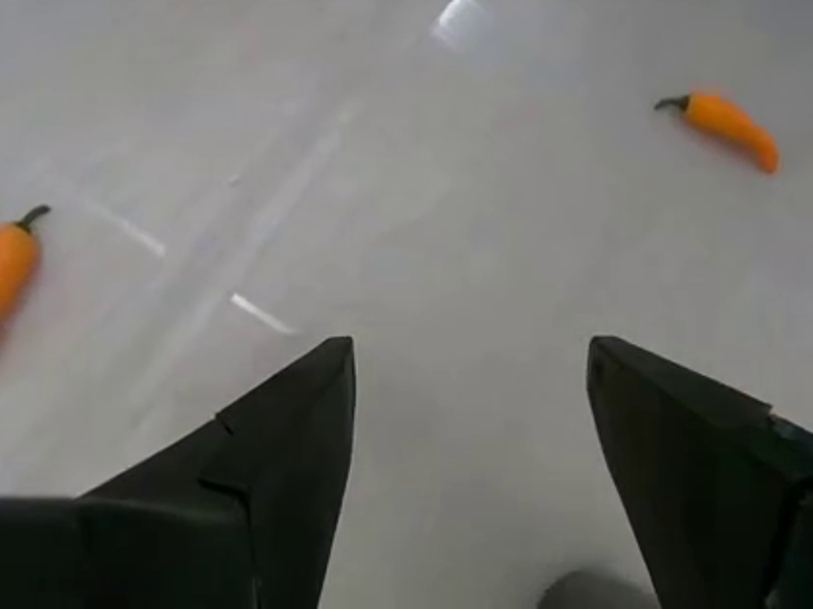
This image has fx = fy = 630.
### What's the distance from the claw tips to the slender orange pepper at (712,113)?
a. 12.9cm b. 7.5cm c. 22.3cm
c

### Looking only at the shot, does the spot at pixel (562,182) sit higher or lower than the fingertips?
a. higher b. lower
a

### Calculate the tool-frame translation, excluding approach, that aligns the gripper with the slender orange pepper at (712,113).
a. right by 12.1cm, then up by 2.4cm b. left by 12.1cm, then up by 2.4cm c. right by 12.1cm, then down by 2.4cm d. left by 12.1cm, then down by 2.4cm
a

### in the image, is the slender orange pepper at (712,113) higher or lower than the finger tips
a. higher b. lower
a

